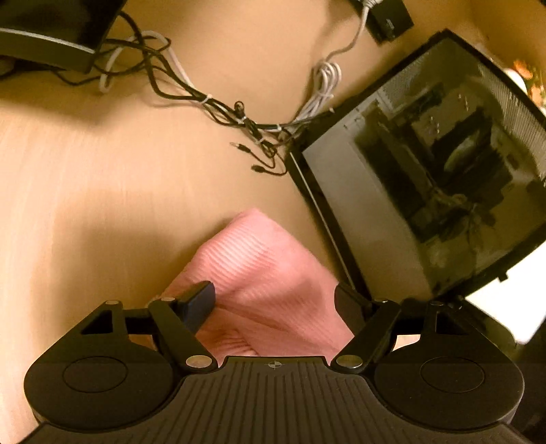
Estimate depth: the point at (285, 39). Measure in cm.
31.5cm

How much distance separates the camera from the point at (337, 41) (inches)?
13.3in

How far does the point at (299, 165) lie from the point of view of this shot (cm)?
44.9cm

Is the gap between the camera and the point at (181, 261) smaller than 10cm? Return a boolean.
false

